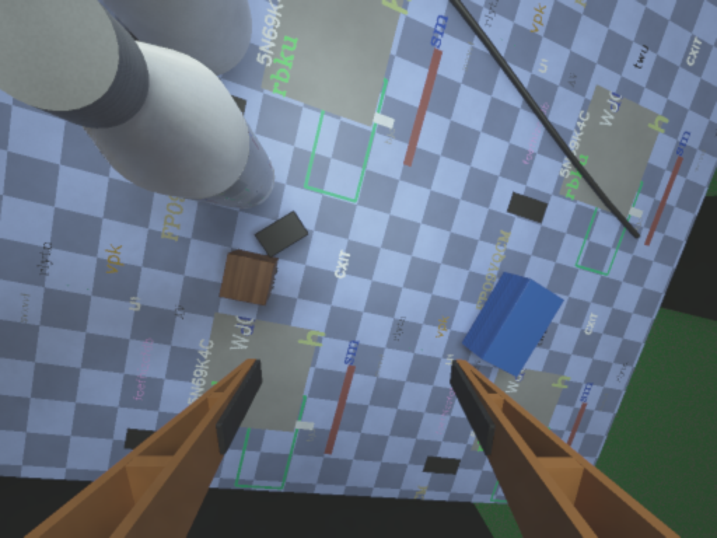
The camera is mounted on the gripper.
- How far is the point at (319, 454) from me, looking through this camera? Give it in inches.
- Roughly 12.1 inches from the viewpoint.
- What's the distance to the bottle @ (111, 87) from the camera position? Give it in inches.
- 2.6 inches from the camera.
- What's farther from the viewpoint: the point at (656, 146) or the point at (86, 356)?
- I'd go with the point at (656, 146).
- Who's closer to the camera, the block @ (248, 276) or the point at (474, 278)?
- The block @ (248, 276) is in front.
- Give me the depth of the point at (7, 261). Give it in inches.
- About 8.9 inches.
